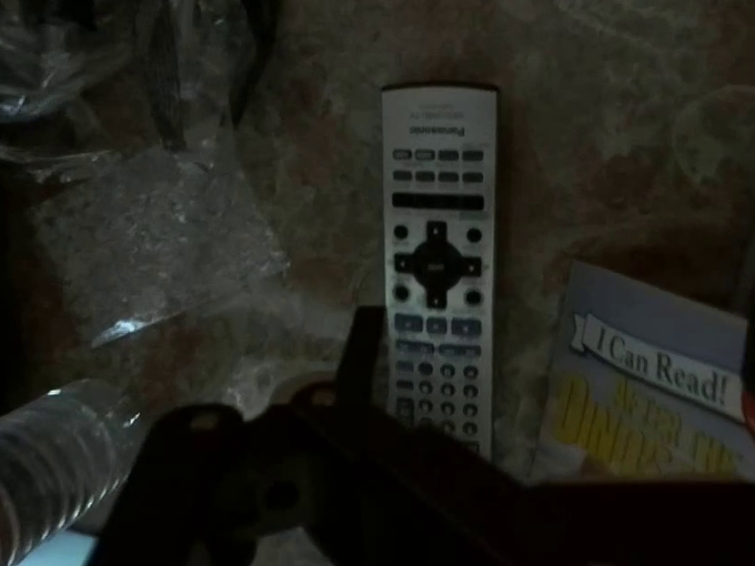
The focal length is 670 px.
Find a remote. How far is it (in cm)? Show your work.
Location: (438, 116)
Edge pixels: (386, 271), (493, 271)
Apparent size = 493 − 386 = 107 px
Real size ≈ 4.7 cm
Distance = focal length × real size / apparent size = 670 × 4.7 / 107 = 29.4 cm
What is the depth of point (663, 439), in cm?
23.3
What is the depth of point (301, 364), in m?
0.328
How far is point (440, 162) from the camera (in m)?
0.275
